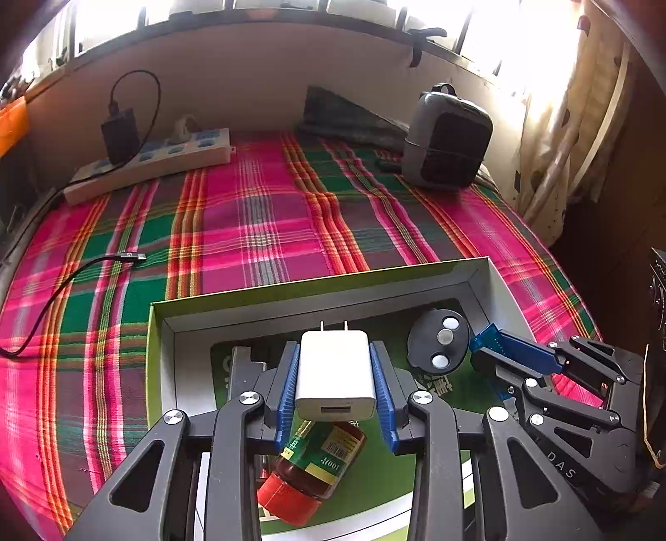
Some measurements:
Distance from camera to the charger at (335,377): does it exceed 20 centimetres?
No
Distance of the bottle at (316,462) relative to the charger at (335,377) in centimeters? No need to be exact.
Close to 4 centimetres.
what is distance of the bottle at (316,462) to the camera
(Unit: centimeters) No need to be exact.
9 centimetres.
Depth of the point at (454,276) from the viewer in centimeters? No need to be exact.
Maybe 19 centimetres.
